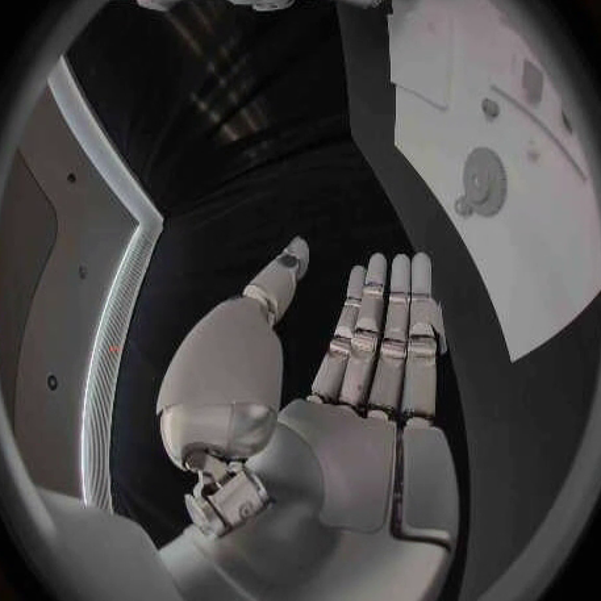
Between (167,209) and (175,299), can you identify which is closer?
(175,299)

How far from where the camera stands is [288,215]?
3.458 feet

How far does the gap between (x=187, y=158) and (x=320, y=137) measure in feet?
3.886

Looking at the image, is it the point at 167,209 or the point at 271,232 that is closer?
the point at 271,232

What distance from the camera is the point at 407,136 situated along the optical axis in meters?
0.254

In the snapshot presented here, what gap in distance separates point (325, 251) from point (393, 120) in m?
0.619

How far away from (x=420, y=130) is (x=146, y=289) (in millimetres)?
1857

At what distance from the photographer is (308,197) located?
3.516 ft

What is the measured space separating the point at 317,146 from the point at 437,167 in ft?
4.674

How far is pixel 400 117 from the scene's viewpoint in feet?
0.819

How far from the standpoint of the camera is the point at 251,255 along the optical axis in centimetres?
100.2

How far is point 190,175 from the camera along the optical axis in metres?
1.364

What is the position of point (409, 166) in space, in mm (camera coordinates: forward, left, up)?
(289, -223, 219)

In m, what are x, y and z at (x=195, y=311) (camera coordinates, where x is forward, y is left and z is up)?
(0.968, 0.626, -0.050)

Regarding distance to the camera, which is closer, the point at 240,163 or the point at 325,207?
the point at 325,207

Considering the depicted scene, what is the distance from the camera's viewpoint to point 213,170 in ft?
4.580

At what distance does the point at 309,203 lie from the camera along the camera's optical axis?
1.049 m

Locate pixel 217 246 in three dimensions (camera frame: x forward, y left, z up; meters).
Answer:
(1.127, 0.561, 0.292)

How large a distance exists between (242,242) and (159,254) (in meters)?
1.009

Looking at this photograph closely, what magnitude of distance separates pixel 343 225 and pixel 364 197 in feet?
0.737

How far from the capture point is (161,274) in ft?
4.057
